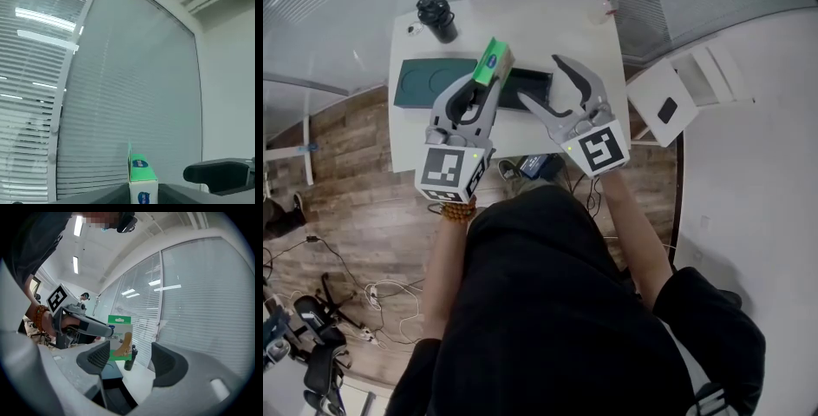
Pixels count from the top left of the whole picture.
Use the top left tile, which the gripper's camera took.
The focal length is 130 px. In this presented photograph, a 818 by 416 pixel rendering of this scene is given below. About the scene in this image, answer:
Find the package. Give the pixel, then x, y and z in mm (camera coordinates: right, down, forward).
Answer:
[142,201], at (10, 76, 80)

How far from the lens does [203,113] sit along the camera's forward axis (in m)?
1.028

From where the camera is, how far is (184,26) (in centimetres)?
122.9

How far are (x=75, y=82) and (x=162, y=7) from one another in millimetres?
1163

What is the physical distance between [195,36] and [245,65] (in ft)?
2.096

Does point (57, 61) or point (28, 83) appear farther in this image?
point (57, 61)

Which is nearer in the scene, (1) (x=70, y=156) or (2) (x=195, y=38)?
(1) (x=70, y=156)

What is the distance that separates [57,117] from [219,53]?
1.404 m

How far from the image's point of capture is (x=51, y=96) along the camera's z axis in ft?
1.624

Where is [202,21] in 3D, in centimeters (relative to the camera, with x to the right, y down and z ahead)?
(85.7, -100.0, 130.6)

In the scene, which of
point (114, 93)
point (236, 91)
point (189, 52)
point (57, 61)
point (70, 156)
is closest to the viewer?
point (70, 156)

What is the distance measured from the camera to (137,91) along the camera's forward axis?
73.4 cm

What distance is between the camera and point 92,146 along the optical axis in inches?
20.46

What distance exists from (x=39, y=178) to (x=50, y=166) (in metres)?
0.066

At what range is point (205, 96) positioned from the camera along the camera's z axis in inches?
41.61

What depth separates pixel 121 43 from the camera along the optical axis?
776 mm

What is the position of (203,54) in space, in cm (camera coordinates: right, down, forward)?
(77.3, -53.0, 120.1)

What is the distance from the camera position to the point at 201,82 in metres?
1.091
